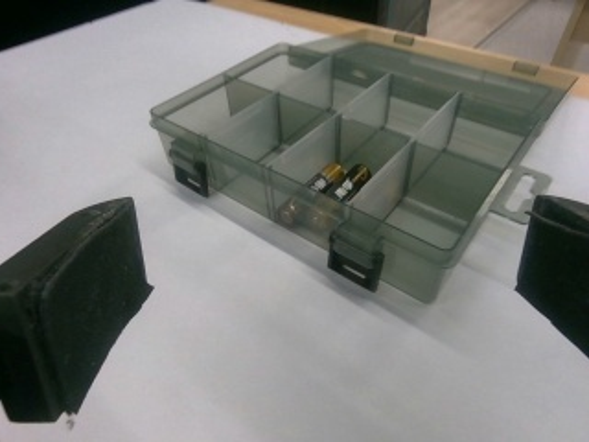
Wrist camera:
1. How much distance separates the camera from the batteries seen at (335,179)? Answer in a sentence.
The image puts the batteries seen at (335,179) at a depth of 9.4 in.
2. please estimate depth for pixel (219,271)
Answer in a sentence.
The distance from the camera to pixel (219,271) comes out to 8.2 in.
3. Any idea how far the batteries seen at (335,179) is from the box seen at (427,207)? Answer in a sentence.
distance from the batteries seen at (335,179) to the box seen at (427,207) is roughly 2.2 in
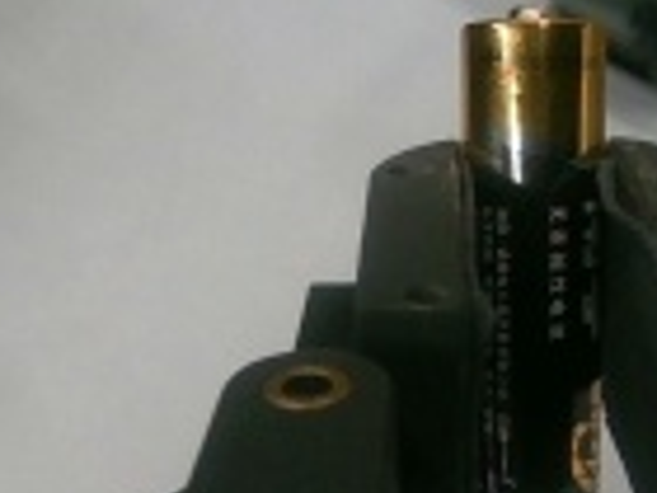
4. How much distance separates the camera from the black-and-gold cylindrical battery seen at (537,293)? Answer in a sentence.
The image puts the black-and-gold cylindrical battery seen at (537,293) at a depth of 3.8 in.
5. please estimate depth for pixel (265,307)
Answer in a sentence.
The distance from the camera to pixel (265,307) comes out to 8.7 in.
6. Any idea how far pixel (194,406) is from the black-and-gold cylindrical battery seen at (537,293)? Answer in a sentence.
distance from pixel (194,406) to the black-and-gold cylindrical battery seen at (537,293) is roughly 5.3 in
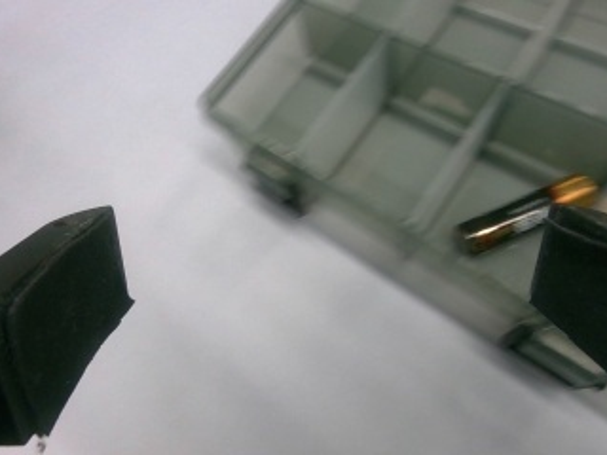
7. How much distance separates the camera from pixel (425,93)? Answer in a sentence.
The image puts pixel (425,93) at a depth of 7.0 in.
8. please estimate depth for the box seen at (389,124)
Answer in a sentence.
The distance from the camera to the box seen at (389,124) comes out to 7.6 in.
9. Any idea how far pixel (425,93) is from the box seen at (389,124)? Answer in a sentence.
distance from pixel (425,93) to the box seen at (389,124) is roughly 0.8 in
